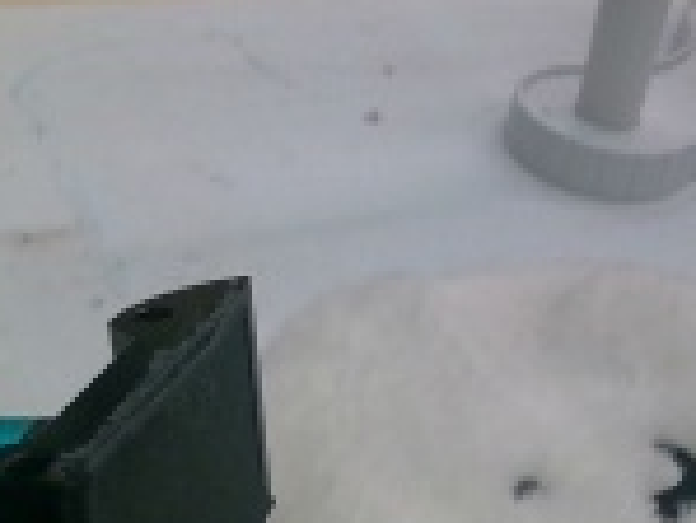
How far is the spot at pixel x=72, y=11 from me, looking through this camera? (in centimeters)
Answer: Roughly 35.6 cm from the viewpoint.
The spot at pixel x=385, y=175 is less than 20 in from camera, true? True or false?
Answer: true
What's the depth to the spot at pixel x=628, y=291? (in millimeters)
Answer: Roughly 203 mm.
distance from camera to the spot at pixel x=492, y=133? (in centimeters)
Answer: It's roughly 31.6 cm from the lens.
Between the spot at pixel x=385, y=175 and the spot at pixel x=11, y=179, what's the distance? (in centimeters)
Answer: Roughly 9.5 cm in a straight line.
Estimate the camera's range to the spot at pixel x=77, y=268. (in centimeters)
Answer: The camera is 24.6 cm from the spot at pixel x=77, y=268.
